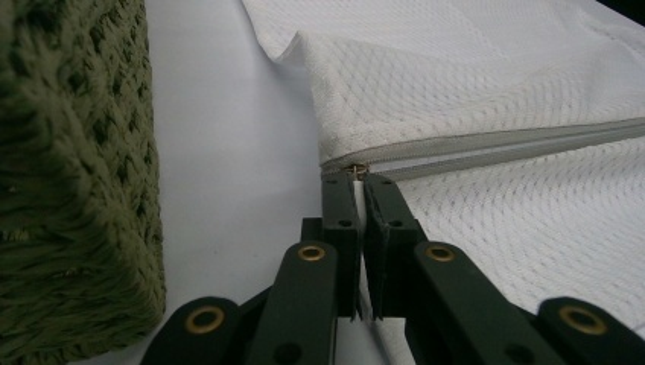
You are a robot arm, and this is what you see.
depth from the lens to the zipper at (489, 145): 0.16 meters
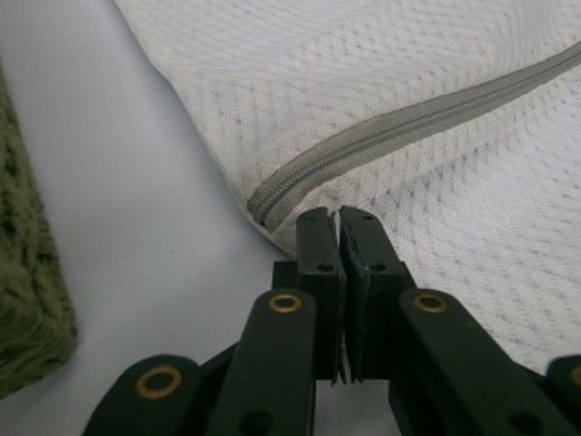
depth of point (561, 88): 0.17 meters
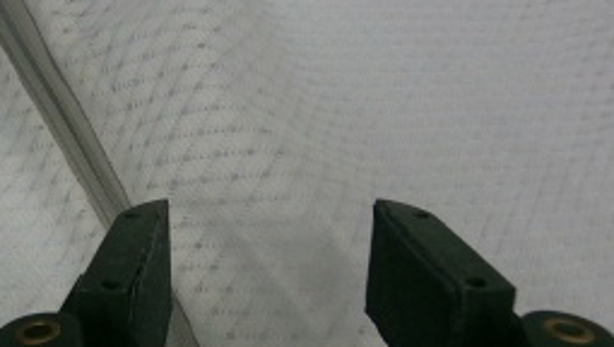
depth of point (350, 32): 0.19 meters
